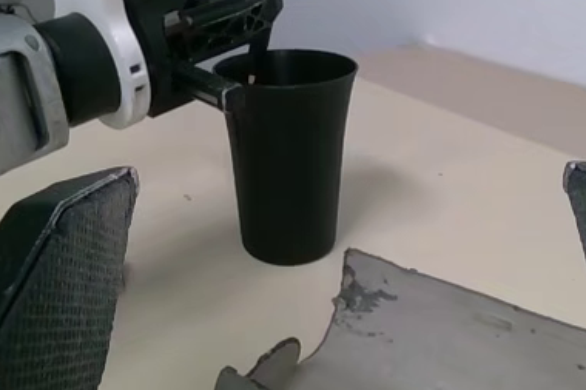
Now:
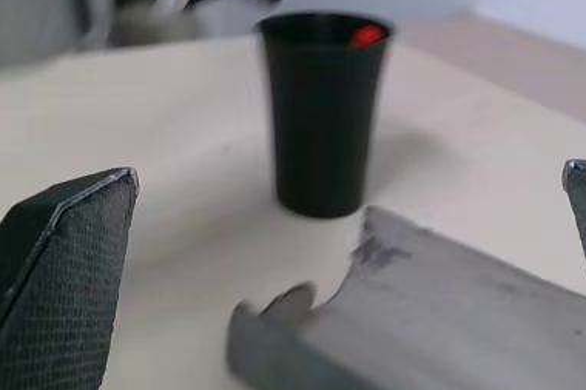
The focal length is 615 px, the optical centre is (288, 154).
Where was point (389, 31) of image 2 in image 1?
[353, 65]
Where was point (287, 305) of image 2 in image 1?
[274, 363]
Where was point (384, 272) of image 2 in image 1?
[370, 317]
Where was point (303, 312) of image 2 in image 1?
[290, 368]
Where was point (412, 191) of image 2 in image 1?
[384, 231]
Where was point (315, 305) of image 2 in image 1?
[301, 360]
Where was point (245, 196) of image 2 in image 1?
[212, 248]
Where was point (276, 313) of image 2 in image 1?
[263, 373]
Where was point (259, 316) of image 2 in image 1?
[247, 378]
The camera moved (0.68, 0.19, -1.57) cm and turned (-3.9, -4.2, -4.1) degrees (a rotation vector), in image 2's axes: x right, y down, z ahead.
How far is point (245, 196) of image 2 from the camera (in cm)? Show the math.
In image 1: (212, 248)
Lens distortion: small
With the camera's turn undone = (212, 248) rotated by (3.9, 4.2, 4.1) degrees = (253, 201)
Shift in x = 253 - 245 = 8 px, too small to triangulate
Estimated depth ≈ 41.6 cm
